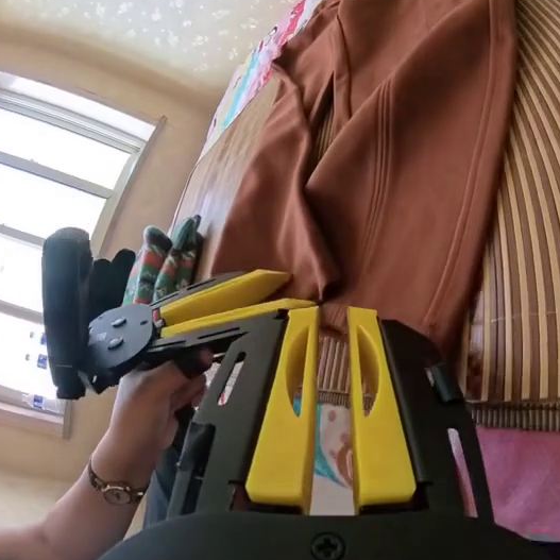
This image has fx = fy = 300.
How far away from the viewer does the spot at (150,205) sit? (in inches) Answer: 60.8
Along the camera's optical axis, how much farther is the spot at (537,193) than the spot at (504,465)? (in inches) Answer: 1.0
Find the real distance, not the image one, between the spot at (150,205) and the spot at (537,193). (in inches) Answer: 66.8
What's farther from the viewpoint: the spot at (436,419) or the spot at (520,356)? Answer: spot at (520,356)
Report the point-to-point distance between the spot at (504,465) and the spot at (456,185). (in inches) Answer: 5.6
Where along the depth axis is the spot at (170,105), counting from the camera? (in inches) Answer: 66.0
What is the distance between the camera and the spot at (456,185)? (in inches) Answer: 5.6
